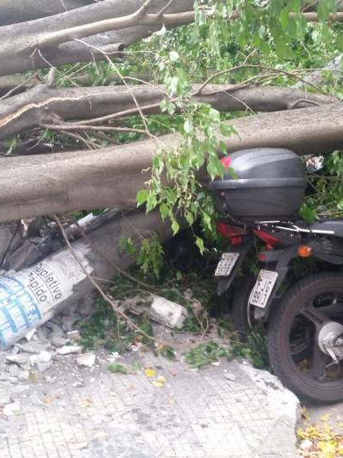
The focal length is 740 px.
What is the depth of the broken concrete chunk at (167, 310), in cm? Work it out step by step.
Endpoints: (150, 304), (185, 320)
Physical size ≈ 24.1 cm
Size in pixels = √((185 − 150)² + (320 − 304)²) = 38 px
Distance = focal length × physical size / size in pixels = 740 × 24.1 / 38 = 469.3 cm
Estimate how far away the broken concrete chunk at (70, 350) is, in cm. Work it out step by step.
Endpoints: (55, 351), (82, 347)
Physical size ≈ 15.7 cm
Size in pixels = √((82 − 55)² + (351 − 347)²) = 27 px
Distance = focal length × physical size / size in pixels = 740 × 15.7 / 27 = 430.3 cm
